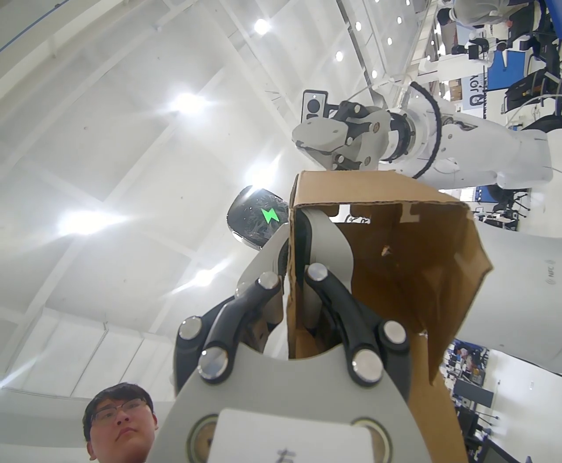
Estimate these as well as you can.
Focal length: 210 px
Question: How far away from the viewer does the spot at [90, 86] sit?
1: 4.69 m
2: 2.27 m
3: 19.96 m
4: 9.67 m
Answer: 2: 2.27 m

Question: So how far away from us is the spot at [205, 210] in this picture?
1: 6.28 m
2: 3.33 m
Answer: 2: 3.33 m

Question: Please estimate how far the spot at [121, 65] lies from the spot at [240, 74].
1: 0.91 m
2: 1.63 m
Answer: 2: 1.63 m

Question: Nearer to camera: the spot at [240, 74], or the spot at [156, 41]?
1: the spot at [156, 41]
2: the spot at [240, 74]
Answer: 1: the spot at [156, 41]

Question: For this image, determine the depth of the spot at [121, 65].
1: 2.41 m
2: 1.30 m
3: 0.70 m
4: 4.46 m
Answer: 1: 2.41 m

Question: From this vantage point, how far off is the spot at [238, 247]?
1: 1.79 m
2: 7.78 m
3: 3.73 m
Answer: 3: 3.73 m

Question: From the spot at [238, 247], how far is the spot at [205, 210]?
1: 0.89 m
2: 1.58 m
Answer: 1: 0.89 m

